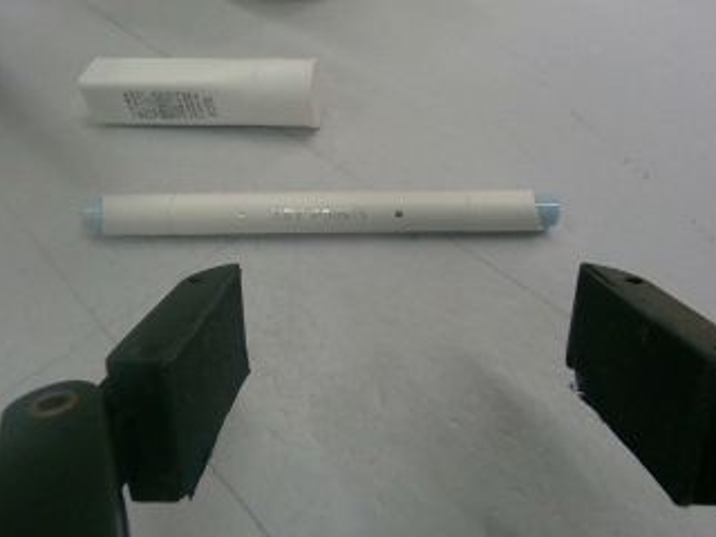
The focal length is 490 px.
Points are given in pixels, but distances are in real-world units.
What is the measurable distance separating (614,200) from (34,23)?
0.286m

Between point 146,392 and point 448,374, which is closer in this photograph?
point 146,392

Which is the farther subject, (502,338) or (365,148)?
(365,148)

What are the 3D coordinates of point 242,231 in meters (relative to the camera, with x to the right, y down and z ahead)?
(-0.036, -0.011, 0.152)

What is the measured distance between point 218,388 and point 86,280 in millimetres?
90

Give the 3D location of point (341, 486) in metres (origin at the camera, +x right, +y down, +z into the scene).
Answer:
(-0.004, 0.050, 0.111)

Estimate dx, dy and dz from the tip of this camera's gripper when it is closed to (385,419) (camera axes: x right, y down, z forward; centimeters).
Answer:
(-0.3, 3.1, 0.8)

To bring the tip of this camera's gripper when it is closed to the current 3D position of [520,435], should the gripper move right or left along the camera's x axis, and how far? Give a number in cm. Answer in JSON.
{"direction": "right", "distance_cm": 2.9}

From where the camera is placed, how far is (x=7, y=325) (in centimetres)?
13.8

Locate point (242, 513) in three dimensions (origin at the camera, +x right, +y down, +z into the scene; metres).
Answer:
(-0.026, 0.054, 0.108)

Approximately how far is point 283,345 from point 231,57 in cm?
15.5

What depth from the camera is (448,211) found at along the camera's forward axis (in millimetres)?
148

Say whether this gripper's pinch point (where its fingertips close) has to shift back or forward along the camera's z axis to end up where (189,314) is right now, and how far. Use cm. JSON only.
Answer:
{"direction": "back", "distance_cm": 3.6}

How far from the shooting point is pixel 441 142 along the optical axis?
18.3 cm

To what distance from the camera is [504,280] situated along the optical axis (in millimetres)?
144

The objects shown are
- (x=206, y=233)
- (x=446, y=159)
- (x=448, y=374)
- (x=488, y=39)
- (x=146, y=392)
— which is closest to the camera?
(x=146, y=392)

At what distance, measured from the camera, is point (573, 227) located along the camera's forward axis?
0.513 ft

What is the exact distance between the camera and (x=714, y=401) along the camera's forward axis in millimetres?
63

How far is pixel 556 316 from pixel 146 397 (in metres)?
0.111

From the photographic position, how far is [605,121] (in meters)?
0.189

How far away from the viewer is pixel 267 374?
12.8 cm

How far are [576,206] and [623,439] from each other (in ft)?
0.325

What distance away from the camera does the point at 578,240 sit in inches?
6.02

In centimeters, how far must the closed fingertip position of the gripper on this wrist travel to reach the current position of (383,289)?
3.1

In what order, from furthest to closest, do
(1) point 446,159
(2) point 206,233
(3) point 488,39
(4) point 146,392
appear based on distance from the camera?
(3) point 488,39, (1) point 446,159, (2) point 206,233, (4) point 146,392

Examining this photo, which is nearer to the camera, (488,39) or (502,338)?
(502,338)

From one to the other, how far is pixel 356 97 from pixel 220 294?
14.2cm
